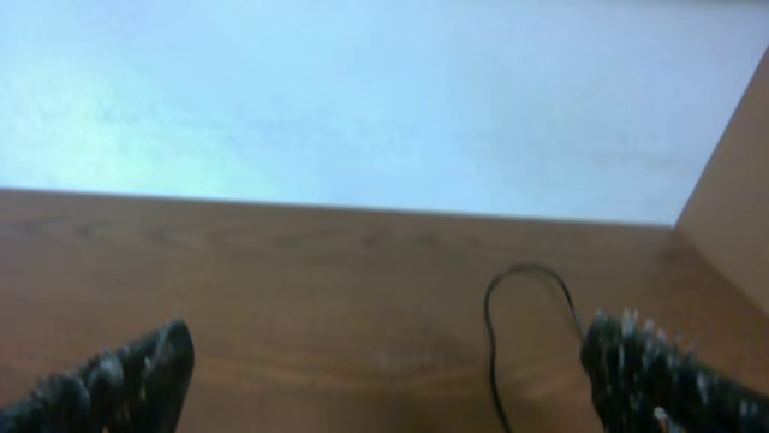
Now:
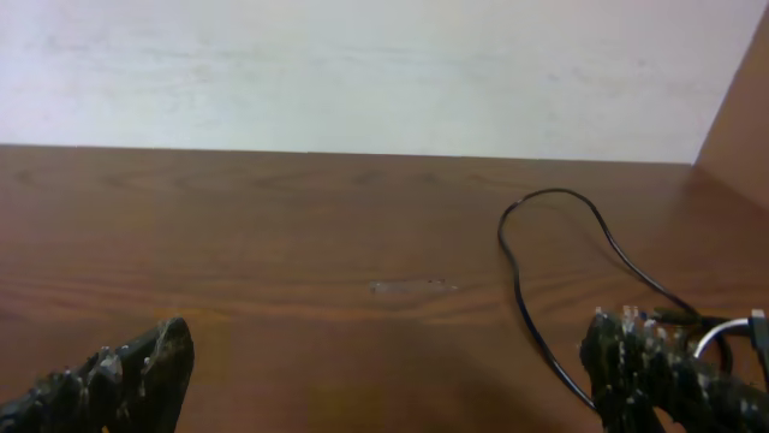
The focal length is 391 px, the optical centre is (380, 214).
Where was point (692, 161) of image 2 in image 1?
[673, 222]
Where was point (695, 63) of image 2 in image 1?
[678, 143]
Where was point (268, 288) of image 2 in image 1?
[290, 354]
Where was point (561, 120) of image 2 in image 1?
[554, 187]
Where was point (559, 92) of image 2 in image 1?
[552, 163]
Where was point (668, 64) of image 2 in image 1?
[654, 143]
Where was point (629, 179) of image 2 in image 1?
[611, 245]
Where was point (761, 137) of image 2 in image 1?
[731, 217]
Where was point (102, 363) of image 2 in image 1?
on the gripper
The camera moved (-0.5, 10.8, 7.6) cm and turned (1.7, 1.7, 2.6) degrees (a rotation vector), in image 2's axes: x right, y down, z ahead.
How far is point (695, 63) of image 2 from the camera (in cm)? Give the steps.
In image 1: (678, 143)
Lens distortion: small
Without the rotation = (678, 143) rotated by (-1.7, -1.7, -2.6) degrees = (655, 144)
Shift in y = 144 - 63 = 81 px
Pixels from centre = 144 - 214 = -70 px
Depth = (focal length * move down - pixels from centre * move ahead) / shift = (391 * 10.8 - (-70) * 7.6) / 81 = (4222.8 - (-532)) / 81 = 4754.8 / 81 = 58.7 cm
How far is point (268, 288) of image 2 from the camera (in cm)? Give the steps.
In image 1: (290, 354)
Lens distortion: small
Without the rotation = (290, 354) rotated by (-1.7, -1.7, -2.6) degrees = (283, 373)
Shift in y = 373 - 288 = 85 px
Pixels from centre = 373 - 214 = 159 px
Depth = (focal length * move down - pixels from centre * move ahead) / shift = (391 * 10.8 - 159 * 7.6) / 85 = (4222.8 - 1208.4) / 85 = 3014.4 / 85 = 35.5 cm
